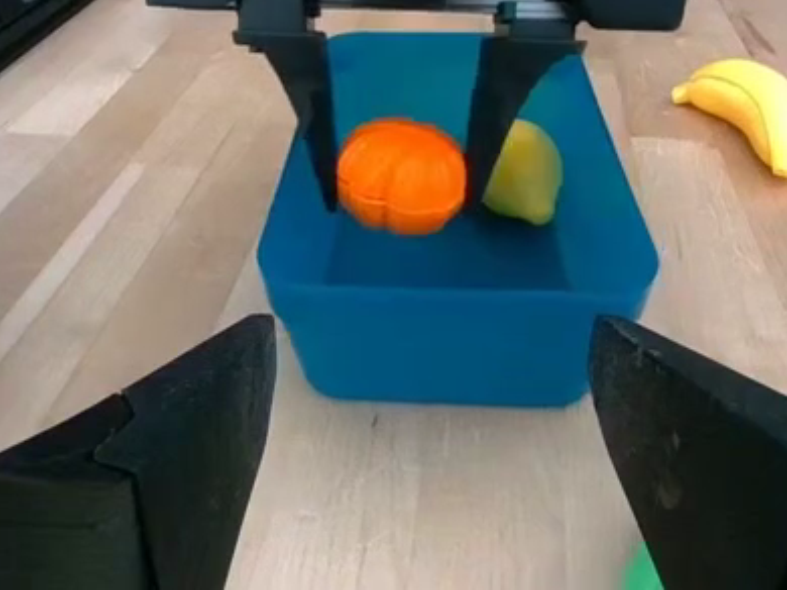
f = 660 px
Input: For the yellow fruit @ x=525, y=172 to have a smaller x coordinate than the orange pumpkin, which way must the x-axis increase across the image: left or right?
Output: left
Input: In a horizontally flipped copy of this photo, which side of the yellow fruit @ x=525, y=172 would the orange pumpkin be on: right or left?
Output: right
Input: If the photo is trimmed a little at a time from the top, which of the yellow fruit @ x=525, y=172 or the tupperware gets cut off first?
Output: the yellow fruit
